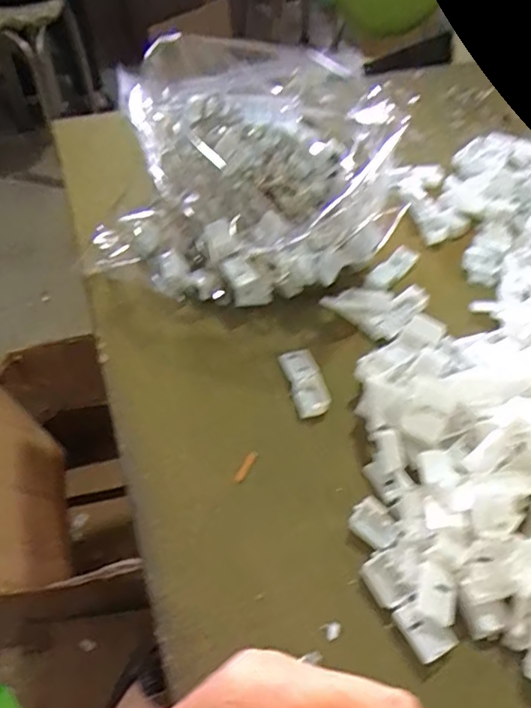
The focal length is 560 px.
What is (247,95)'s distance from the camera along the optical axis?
48.9 cm

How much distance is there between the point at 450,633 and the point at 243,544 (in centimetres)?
11.7

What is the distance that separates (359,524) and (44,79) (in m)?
1.91

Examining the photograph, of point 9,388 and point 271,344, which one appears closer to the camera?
point 271,344

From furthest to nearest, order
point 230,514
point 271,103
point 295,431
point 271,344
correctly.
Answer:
point 271,103 > point 271,344 > point 295,431 > point 230,514

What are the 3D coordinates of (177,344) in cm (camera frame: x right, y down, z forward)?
(-6.6, -0.7, 41.9)

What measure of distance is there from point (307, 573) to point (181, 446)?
0.367ft

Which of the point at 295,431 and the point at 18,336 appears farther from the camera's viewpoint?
the point at 18,336

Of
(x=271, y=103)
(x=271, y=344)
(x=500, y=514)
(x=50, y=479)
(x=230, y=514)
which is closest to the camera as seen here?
(x=500, y=514)

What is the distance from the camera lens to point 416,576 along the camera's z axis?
29.4 centimetres

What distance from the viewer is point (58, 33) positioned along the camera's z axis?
1693mm

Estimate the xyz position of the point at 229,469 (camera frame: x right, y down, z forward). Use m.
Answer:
(-0.023, 0.072, 0.353)

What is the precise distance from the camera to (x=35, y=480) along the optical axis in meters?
0.83

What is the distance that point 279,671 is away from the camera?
17.7 centimetres

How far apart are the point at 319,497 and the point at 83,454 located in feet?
2.86

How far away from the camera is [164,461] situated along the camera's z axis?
35.6 cm

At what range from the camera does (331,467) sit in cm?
35.4

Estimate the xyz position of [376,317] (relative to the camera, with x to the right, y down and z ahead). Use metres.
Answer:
(0.085, -0.028, 0.429)

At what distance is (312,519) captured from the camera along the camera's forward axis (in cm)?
33.2

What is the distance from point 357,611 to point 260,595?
5.3 cm

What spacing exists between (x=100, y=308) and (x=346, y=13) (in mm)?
1256

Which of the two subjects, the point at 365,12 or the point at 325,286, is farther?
the point at 365,12

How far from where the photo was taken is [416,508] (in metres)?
0.32
